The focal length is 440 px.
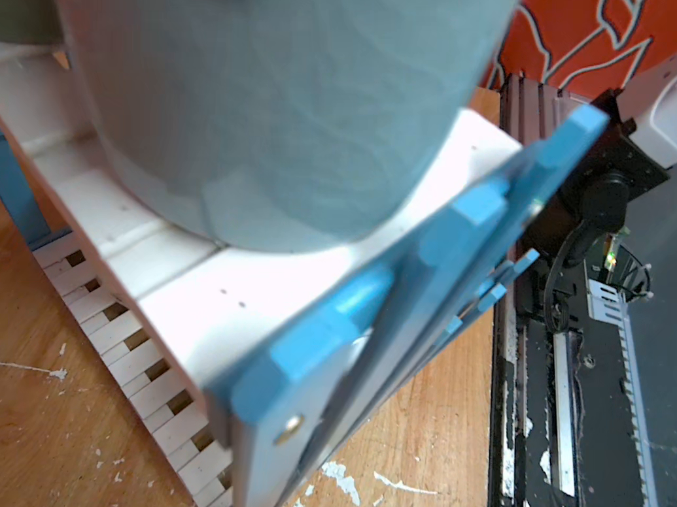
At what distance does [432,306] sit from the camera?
9.7cm

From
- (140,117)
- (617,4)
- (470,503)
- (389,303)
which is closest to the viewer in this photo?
(140,117)

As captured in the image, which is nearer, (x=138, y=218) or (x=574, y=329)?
(x=138, y=218)

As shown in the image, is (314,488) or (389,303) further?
(314,488)

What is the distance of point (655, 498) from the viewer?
1.220 feet

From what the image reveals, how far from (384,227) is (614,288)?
49.2 cm

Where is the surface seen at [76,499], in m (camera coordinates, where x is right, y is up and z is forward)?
(-0.178, -0.157, 0.274)

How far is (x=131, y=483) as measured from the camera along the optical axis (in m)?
0.287

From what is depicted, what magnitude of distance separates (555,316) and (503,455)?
0.145 meters

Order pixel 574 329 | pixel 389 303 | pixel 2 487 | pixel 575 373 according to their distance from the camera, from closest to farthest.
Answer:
pixel 389 303 → pixel 2 487 → pixel 575 373 → pixel 574 329

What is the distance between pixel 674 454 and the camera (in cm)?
39.9

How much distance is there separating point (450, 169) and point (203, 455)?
27.9 cm

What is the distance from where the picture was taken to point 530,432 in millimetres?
381

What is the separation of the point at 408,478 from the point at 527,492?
9.7cm

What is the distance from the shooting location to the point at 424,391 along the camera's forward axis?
14.91 inches

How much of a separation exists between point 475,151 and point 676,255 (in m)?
0.558

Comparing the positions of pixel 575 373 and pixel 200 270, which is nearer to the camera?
pixel 200 270

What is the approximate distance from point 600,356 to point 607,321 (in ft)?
0.145

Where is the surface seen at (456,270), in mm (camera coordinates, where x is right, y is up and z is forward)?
(22, -3, 87)

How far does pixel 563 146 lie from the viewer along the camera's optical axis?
9.8 cm

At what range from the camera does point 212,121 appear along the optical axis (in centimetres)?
6.1

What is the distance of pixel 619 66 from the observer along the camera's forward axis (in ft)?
2.214

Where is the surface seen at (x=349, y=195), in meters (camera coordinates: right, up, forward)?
(0.002, 0.009, 0.076)
